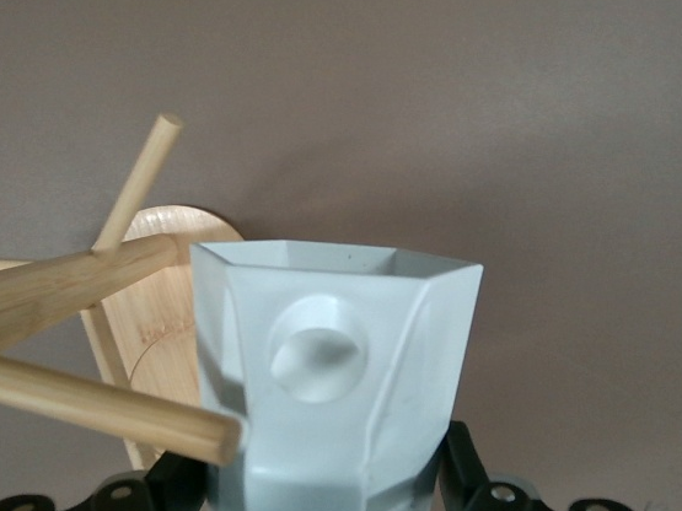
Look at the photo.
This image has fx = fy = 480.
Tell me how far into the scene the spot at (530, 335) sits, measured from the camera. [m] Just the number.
0.402
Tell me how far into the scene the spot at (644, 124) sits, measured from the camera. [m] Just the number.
0.391
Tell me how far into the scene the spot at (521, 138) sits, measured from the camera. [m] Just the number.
0.382
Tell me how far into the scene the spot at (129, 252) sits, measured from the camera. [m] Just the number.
0.257
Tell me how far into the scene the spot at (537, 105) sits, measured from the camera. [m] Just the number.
0.381
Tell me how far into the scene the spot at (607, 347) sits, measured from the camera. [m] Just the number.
0.411
